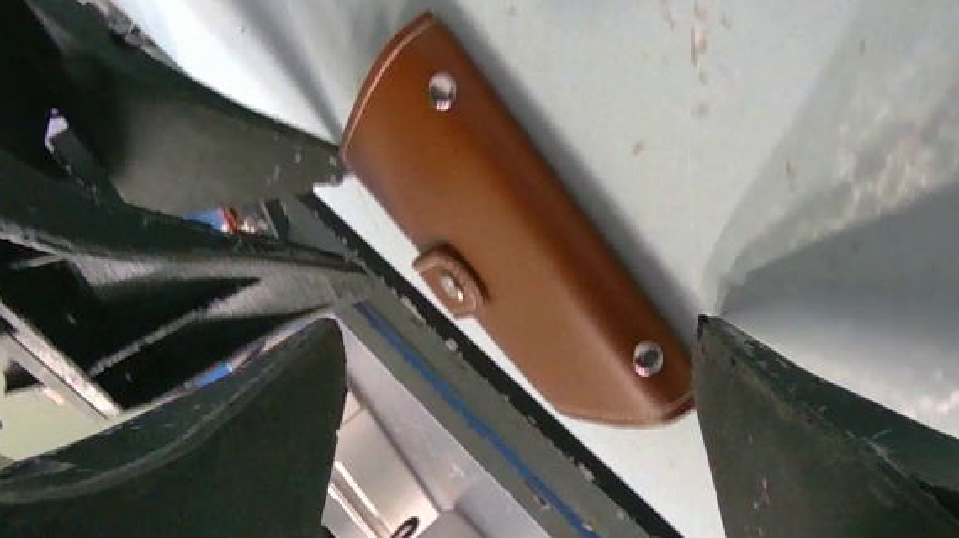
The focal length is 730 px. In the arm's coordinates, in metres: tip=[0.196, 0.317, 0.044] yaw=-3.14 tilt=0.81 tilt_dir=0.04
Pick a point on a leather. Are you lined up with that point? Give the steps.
Leather: pixel (517, 263)
Spot straight below the gripper: (590, 269)
Gap right in the image ≈ -0.017 m
Gap up in the image ≈ -0.008 m
Image right, in the arm's axes = (cos(yaw), sin(yaw)) = (cos(-3.14), sin(-3.14)) = (-1.000, -0.002)
Image up, in the arm's axes = (-sin(yaw), cos(yaw)) = (0.002, -1.000)
Move = gap right · image right + gap up · image up = -0.017 · (-1.000, -0.002) + (-0.008) · (0.002, -1.000) = (0.017, 0.008) m
New position = tip + move = (0.196, 0.317) + (0.017, 0.008) = (0.213, 0.325) m
Length of the move = √(0.017² + 0.008²) = 0.019 m
Lined up (within 0.02 m)? 0.019 < 0.02, so yes
